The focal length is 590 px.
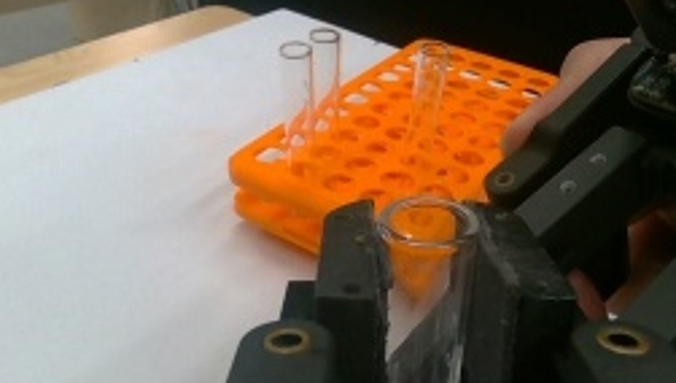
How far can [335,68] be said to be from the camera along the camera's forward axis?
0.290m

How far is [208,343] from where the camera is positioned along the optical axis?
27.0 centimetres

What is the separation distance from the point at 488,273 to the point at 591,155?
0.206 feet

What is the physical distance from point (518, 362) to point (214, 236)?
0.275m

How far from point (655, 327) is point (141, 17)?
194.9 centimetres

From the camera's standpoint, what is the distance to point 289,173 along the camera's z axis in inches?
12.06

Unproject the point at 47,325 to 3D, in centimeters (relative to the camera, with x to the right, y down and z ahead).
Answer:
(-13.7, 6.3, 27.3)

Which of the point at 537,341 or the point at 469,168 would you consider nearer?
the point at 537,341

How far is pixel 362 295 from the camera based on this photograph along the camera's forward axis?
78 millimetres

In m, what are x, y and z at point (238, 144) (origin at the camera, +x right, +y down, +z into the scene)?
(-0.070, -0.033, 0.421)

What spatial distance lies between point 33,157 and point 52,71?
0.180 m

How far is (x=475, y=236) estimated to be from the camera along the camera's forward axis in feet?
0.304

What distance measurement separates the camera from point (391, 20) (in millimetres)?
1326

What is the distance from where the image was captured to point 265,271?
314 mm

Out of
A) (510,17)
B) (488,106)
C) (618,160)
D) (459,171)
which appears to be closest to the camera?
(618,160)

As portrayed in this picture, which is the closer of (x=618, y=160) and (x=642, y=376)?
(x=642, y=376)

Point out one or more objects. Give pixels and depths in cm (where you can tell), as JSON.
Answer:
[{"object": "orange rack", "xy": [362, 168], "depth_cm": 32.2}, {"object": "clear glass test tube", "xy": [421, 222]}]

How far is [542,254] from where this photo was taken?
3.41 inches
